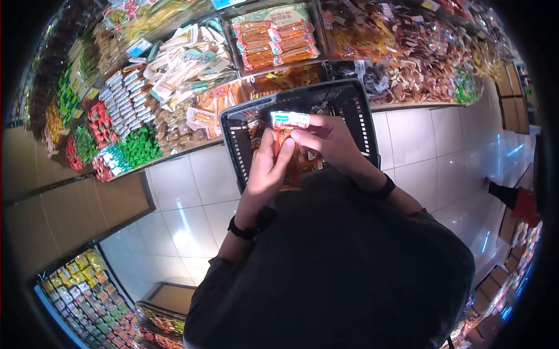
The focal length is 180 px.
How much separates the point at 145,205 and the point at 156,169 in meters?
0.463

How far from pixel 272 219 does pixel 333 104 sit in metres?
0.591

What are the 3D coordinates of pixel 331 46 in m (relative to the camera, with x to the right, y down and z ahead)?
(0.182, -0.404, 0.437)

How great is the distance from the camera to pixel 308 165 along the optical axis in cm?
67.9

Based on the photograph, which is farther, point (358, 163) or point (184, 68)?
point (184, 68)

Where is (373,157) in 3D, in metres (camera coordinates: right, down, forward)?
(0.330, -0.058, 0.524)

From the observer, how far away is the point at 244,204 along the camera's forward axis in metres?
0.327

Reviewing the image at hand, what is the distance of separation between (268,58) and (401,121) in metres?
1.429

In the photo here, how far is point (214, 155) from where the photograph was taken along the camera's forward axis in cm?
136.7

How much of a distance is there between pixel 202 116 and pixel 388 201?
0.773 meters

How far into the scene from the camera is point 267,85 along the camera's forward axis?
2.115 feet

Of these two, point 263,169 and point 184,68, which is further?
point 184,68

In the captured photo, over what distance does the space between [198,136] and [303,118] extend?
0.681 m

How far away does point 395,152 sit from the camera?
4.468ft

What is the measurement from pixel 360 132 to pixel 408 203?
0.344 m

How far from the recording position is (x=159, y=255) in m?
1.887

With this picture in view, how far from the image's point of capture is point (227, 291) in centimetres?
23.9

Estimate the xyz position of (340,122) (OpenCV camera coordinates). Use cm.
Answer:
(10.9, -8.6, 27.2)

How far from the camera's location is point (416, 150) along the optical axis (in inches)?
52.46

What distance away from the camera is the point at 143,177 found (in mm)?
1571
